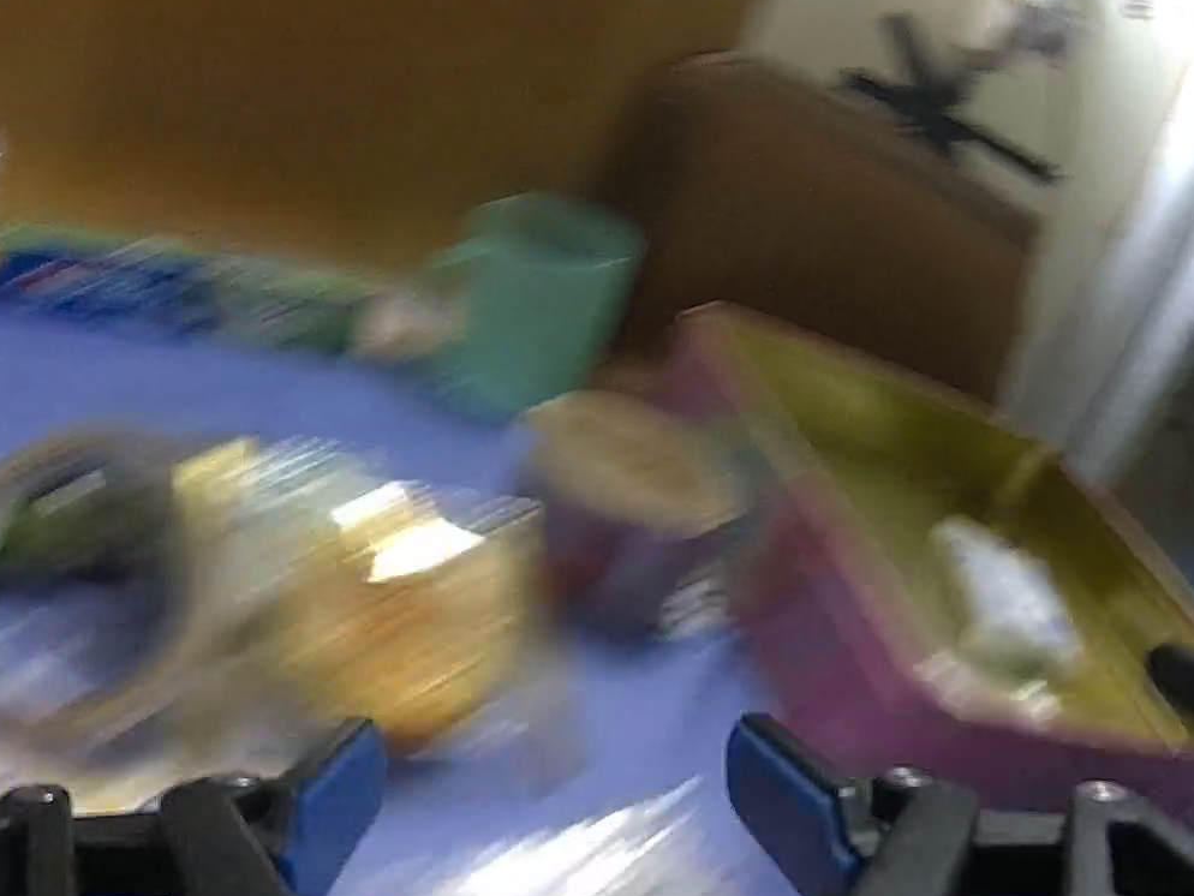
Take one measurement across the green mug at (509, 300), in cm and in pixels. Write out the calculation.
Real span: about 10.2 cm
Edge pixels: (431, 272), (609, 336)
Span in pixels = sqrt((609 - 431)^2 + (336 - 272)^2) = 189 px
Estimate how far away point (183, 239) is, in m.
0.469
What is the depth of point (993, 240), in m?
0.584
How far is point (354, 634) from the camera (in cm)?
24.0
